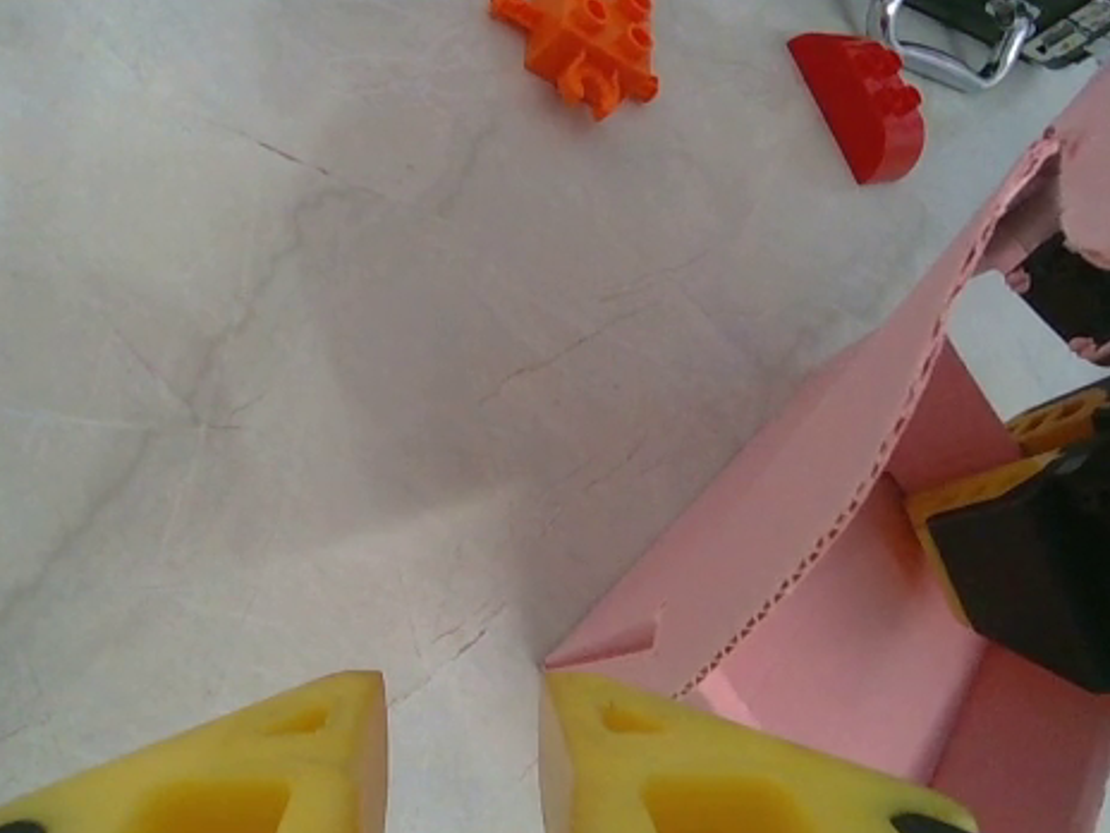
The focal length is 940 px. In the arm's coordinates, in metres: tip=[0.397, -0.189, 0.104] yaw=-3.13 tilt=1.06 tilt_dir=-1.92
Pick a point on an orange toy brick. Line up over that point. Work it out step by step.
Orange toy brick: pixel (582, 20)
Spot straight below the gripper: (193, 788)
Error right in the picture ≈ 0.075 m
Error up in the picture ≈ 0.195 m
Picture right, in the arm's axes = (cos(yaw), sin(yaw)) = (cos(-3.13), sin(-3.13)) = (-1.000, -0.012)
Picture up, in the arm's axes = (-sin(yaw), cos(yaw)) = (0.012, -1.000)
Move = error right * picture right + error up * picture up = 0.075 * (-1.000, -0.012) + 0.195 * (0.012, -1.000) = (-0.073, -0.196) m
Goal = tip + move = (0.397, -0.189) + (-0.073, -0.196) = (0.324, -0.385) m
Distance to move = sqrt((-0.073)^2 + (-0.196)^2) = 0.209 m
Already lined up (within 0.02 m)? 0.209 >= 0.02, so no
